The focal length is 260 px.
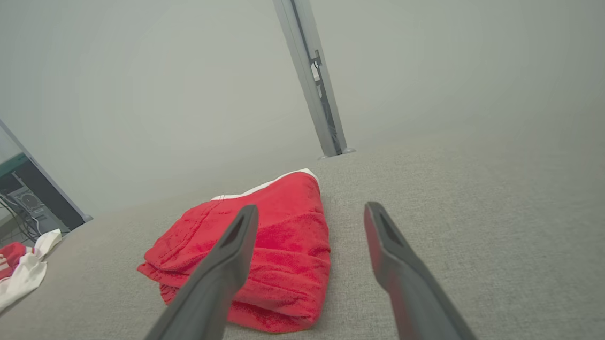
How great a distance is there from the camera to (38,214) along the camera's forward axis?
1.409 metres

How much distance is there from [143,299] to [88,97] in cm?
73.7

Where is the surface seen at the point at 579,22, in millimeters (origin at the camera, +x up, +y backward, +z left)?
(304, -515, -564)

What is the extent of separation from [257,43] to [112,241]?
0.503m

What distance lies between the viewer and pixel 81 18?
0.650m

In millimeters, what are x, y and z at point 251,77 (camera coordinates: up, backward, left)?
(229, -672, 126)

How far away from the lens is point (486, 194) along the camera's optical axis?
0.241 metres

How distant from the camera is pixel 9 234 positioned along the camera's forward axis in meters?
1.295

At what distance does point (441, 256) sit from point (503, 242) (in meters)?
0.048

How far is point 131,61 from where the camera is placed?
2.256 feet

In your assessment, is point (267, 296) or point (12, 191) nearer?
point (267, 296)

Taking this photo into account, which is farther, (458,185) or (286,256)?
(458,185)

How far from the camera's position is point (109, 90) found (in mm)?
734

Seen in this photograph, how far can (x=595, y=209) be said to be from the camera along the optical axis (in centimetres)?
19.2

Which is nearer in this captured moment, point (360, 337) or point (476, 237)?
point (360, 337)

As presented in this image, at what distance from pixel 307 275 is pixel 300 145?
1.908 ft

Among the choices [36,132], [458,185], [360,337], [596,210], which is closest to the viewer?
[360,337]

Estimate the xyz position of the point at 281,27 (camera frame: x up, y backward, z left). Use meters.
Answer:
(0.319, -0.612, 0.047)

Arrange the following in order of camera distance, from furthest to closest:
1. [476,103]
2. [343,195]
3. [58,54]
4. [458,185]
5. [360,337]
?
[58,54] → [476,103] → [343,195] → [458,185] → [360,337]

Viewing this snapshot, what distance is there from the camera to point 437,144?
359 mm

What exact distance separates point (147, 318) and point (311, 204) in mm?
191

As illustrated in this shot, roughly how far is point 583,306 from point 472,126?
27.9 cm

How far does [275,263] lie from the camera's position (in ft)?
0.615
